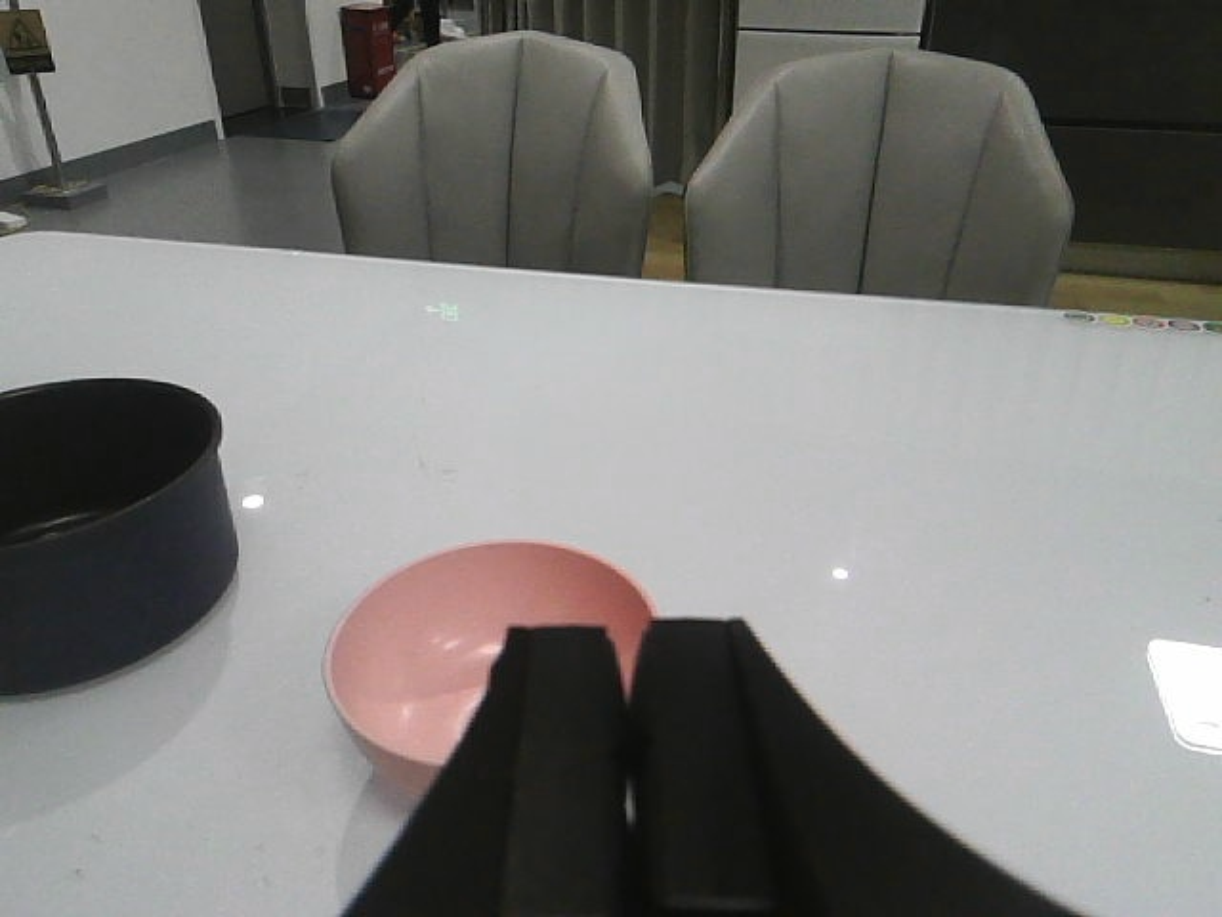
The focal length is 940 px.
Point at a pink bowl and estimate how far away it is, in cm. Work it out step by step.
Position in the image: (409, 658)
Endpoints: (343, 717), (620, 571)
Span in the image = sqrt((620 - 343)**2 + (717 - 571)**2) = 313 px
Actual span ~ 12.8 cm
Depth = focal length * actual span / span in the image = 940 * 12.8 / 313 = 38.4 cm
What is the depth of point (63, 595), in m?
0.411
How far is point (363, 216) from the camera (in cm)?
135.2
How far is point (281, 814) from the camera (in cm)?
37.4
